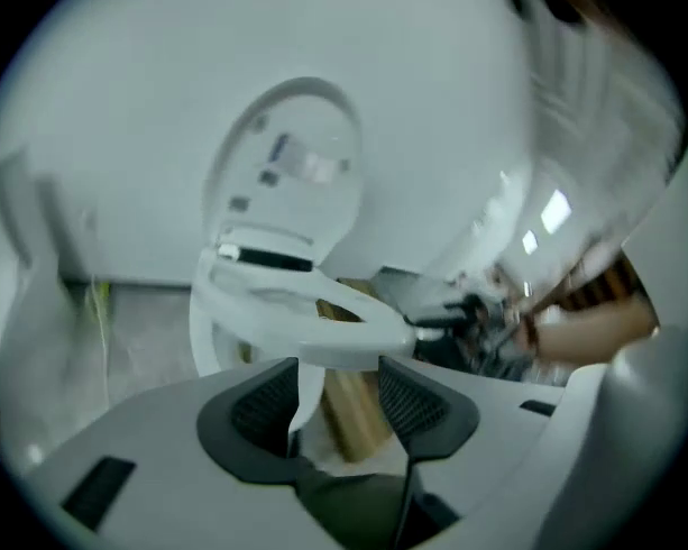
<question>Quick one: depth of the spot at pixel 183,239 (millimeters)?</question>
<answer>~480 millimeters.</answer>
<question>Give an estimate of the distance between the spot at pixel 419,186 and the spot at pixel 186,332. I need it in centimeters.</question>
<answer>~135.4 centimeters.</answer>
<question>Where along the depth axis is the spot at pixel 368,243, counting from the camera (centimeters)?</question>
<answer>~101.6 centimeters.</answer>
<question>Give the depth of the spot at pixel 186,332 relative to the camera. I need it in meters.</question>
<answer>~0.569 meters.</answer>
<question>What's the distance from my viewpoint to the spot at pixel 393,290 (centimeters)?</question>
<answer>~137.7 centimeters.</answer>
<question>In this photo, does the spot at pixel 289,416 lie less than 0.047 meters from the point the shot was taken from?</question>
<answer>No.</answer>
